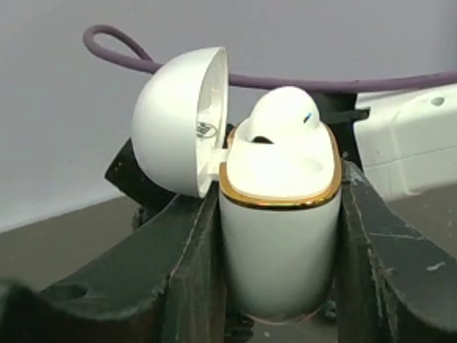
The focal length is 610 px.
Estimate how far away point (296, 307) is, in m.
0.112
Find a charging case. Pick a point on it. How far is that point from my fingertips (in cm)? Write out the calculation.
Where the fingertips would meet: pixel (281, 177), depth ≈ 14.9 cm
Charging case: pixel (277, 187), depth ≈ 10.7 cm
Ahead = object depth - fingertip depth = 10.7 - 14.9 = -4.2 cm
Right of the fingertips ≈ -0.1 cm
Down from the fingertips ≈ -0.4 cm
Straight-line distance = √(ahead² + right² + down²) = √((-4.2)² + (-0.1)² + (-0.4)²) = 4.2 cm
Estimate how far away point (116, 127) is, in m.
0.781
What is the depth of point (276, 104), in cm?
13.2
